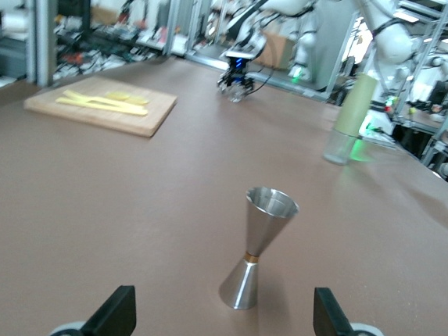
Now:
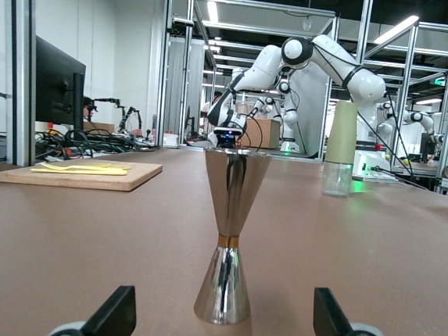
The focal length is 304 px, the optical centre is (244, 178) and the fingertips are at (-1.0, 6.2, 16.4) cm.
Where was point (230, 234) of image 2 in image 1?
[254, 254]
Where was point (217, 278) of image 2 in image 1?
[240, 279]
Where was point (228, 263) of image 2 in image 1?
[249, 271]
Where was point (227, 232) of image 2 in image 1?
[254, 253]
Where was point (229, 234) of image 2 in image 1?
[253, 253]
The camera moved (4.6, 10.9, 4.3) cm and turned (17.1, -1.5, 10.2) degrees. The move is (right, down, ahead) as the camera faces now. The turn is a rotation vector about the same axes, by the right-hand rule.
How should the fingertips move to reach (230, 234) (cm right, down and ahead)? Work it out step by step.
In image 1: (254, 254)
Lens distortion: small
With the camera's turn undone = (254, 254) rotated by (-17.1, 1.5, -10.2) degrees = (288, 357)
Disparity in y = 357 - 234 = 123 px
Pixels from centre = 357 - 178 = 179 px
Depth = (focal length * move down - pixels from centre * move ahead) / disparity = (304 * 10.9 - 179 * 4.3) / 123 = (3313.6 - 769.7) / 123 = 2543.9 / 123 = 20.7 cm
Right of the camera = (x - centre x) * depth / focal length = (230 - 244) * 20.7 / 304 = -1.0 cm
Down from the camera = (y - centre y) * depth / focal length = (234 - 178) * 20.7 / 304 = 3.8 cm
Offset = (right, down, depth) - fingertips = (-1.0, 3.8, 20.7) - (-1.0, 6.2, 16.4) = (0.0, -2.4, 4.3) cm
Between the fingers? no
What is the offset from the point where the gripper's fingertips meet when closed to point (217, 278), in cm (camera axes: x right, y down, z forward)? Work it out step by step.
In image 1: (240, 279)
Lens distortion: small
With the camera's turn undone = (240, 279) rotated by (-17.1, 1.5, -10.2) degrees = (278, 392)
Disparity in y = 392 - 278 = 114 px
Pixels from centre = 392 - 178 = 214 px
Depth = (focal length * move down - pixels from centre * move ahead) / disparity = (304 * 10.9 - 214 * 4.3) / 114 = (3313.6 - 920.2) / 114 = 2393.4 / 114 = 21.0 cm
Right of the camera = (x - centre x) * depth / focal length = (217 - 244) * 21.0 / 304 = -1.9 cm
Down from the camera = (y - centre y) * depth / focal length = (278 - 178) * 21.0 / 304 = 6.9 cm
Offset = (right, down, depth) - fingertips = (-1.9, 6.9, 21.0) - (-1.0, 6.2, 16.4) = (-0.9, 0.7, 4.6) cm
Between the fingers? no
